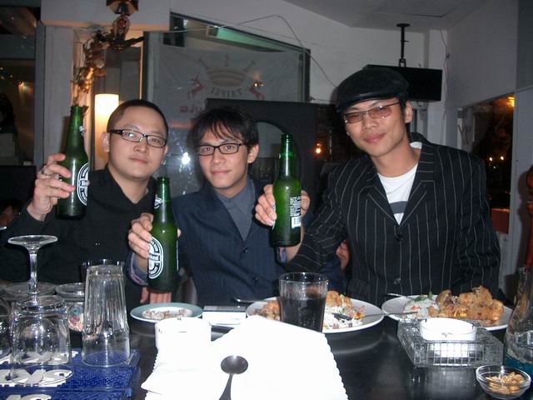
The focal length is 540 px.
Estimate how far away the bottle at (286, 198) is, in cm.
112.5
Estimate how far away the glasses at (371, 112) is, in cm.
138.2
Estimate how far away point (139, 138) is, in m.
1.470
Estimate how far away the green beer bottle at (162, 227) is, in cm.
109.5
